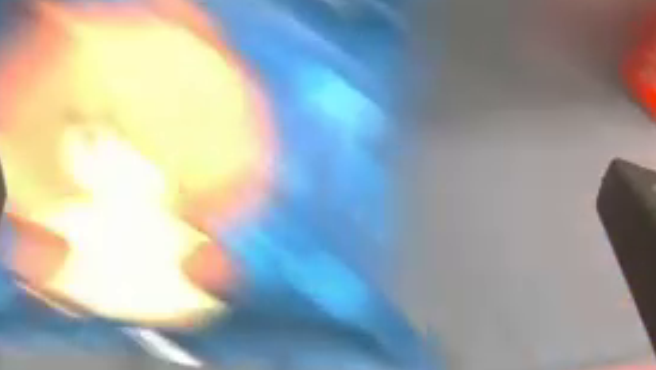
What's the distance from my viewpoint to the spot at (x=459, y=125)? Answer in mm. Leave out the unit.
403
What's the camera's distance to the spot at (x=418, y=201)? Answer in mm. Leave out the unit.
363
From the camera, how far is the blue chip bags at (x=161, y=84)? Answer in mm. Leave out the unit.
254
Camera distance of the spot at (x=359, y=53)? Answer in mm. Leave out the unit.
284
Give the depth of the spot at (x=127, y=280) relative to the camera. Answer in mm. Leave out the unit.
264
How far is the spot at (x=323, y=8) from me, looking through this camera? Answer in mm. Leave out the unit.
284
How far away from the viewer does the spot at (x=208, y=153) sit? Answer in mm. Leave out the unit.
265
How far does the spot at (x=189, y=368) sit from the blue chip bags at (x=161, y=84)? Answer in mm. Leave out the unit.
107
